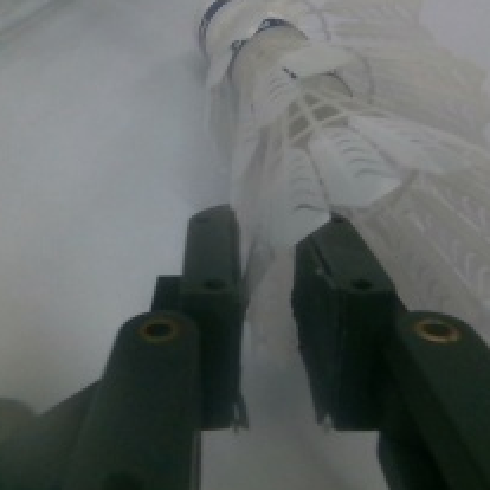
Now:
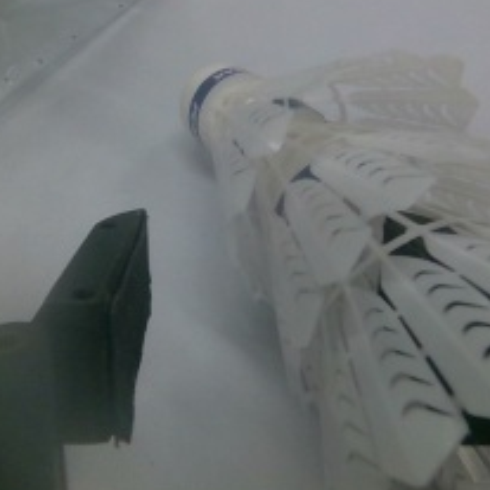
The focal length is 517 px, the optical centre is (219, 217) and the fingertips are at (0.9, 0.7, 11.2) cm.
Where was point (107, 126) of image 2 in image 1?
[130, 39]
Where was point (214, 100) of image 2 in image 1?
[220, 18]
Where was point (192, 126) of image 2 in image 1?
[201, 40]
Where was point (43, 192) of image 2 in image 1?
[67, 86]
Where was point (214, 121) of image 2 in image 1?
[217, 35]
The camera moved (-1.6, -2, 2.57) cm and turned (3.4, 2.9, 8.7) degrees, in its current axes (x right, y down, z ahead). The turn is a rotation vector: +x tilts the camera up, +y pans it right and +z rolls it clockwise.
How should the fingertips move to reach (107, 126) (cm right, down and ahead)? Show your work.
In image 1: (130, 39)
Lens distortion: small
Without the rotation = (130, 39) rotated by (-3.4, -2.9, -8.7) degrees = (81, 88)
Parallax in y = 88 − 126 = -38 px
Pixels from centre = 88 − 217 = -129 px
Depth = (focal length × move down − pixels from centre × move ahead) ÷ parallax = (517 × (-2) − (-129) × 2.57) ÷ (-38) = (-1034 − (-331.53)) ÷ (-38) = -702.47 ÷ (-38) = 18.5 cm
Right of the camera = (x − centre x) × depth ÷ focal length = (107 − 219) × 18.5 ÷ 517 = -4.0 cm
Down from the camera = (y − centre y) × depth ÷ focal length = (126 − 217) × 18.5 ÷ 517 = -3.3 cm
Offset = (right, down, depth) − fingertips = (-4.0, -3.3, 18.5) − (0.9, 0.7, 11.2) = (-4.9, -4.0, 7.3) cm
If I closed now, would that point be between the fingertips? no
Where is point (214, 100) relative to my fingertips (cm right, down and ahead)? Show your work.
In image 1: (220, 18)
Lens distortion: small
Without the rotation = (220, 18) rotated by (-3.4, -2.9, -8.7) degrees = (167, 56)
Parallax in x = 167 − 214 = -47 px
Pixels from centre = 167 − 219 = -52 px
Depth = (focal length × move right − pixels from centre × move ahead) ÷ parallax = (517 × (-1.6) − (-52) × 2.57) ÷ (-47) = (-827.2 − (-133.64)) ÷ (-47) = -693.56 ÷ (-47) = 14.8 cm
Right of the camera = (x − centre x) × depth ÷ focal length = (214 − 219) × 14.8 ÷ 517 = -0.1 cm
Down from the camera = (y − centre y) × depth ÷ focal length = (100 − 217) × 14.8 ÷ 517 = -3.3 cm
Offset = (right, down, depth) − fingertips = (-0.1, -3.3, 14.8) − (0.9, 0.7, 11.2) = (-1.0, -4.0, 3.6) cm
If I closed now, would that point be between the fingertips? no
